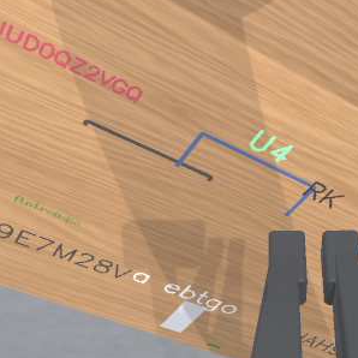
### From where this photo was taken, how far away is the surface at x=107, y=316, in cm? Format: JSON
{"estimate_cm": 51.5}

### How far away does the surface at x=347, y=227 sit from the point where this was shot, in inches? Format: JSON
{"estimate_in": 16.5}

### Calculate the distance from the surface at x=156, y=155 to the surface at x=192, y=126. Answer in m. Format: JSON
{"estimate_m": 0.033}

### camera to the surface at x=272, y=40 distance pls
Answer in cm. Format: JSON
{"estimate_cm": 32.0}

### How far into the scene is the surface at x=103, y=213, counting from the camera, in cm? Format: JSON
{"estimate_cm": 42.5}

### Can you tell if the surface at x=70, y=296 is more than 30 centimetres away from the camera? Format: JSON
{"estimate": true}

